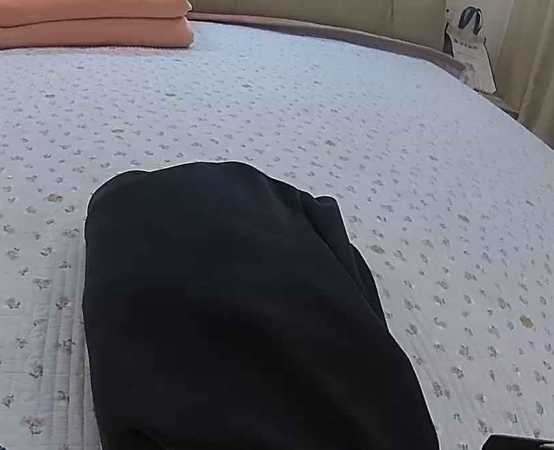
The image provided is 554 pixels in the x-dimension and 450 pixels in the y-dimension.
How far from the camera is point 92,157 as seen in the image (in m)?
0.701

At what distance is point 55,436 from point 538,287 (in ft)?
2.179

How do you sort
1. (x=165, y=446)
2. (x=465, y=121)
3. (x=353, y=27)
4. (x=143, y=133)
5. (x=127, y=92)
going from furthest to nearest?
(x=353, y=27) → (x=465, y=121) → (x=127, y=92) → (x=143, y=133) → (x=165, y=446)

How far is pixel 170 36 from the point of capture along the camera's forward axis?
1.381m

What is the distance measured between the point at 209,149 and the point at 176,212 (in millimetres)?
352

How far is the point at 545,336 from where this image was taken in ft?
1.875

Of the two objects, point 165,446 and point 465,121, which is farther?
point 465,121

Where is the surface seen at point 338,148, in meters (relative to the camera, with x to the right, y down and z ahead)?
(0.114, -0.141, 0.909)

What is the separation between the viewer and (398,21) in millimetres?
2080

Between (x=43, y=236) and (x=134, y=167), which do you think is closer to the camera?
(x=43, y=236)

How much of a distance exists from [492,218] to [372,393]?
1.828ft

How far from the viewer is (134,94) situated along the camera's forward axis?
976 mm

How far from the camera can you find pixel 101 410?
1.009 feet

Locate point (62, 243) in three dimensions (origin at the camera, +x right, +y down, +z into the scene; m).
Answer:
(-0.233, 0.016, 0.514)

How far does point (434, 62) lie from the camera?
6.975 feet

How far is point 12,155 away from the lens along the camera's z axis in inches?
26.59

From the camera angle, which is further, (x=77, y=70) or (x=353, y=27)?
(x=353, y=27)

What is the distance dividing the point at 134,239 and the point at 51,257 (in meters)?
0.131

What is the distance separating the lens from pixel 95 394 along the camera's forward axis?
318 millimetres

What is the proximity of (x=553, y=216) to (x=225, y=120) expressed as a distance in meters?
0.687

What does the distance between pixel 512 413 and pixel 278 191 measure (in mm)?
340

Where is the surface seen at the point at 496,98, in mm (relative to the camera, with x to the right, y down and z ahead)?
(1130, -682, 2332)

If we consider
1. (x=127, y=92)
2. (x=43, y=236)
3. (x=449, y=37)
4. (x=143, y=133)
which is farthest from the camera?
(x=449, y=37)
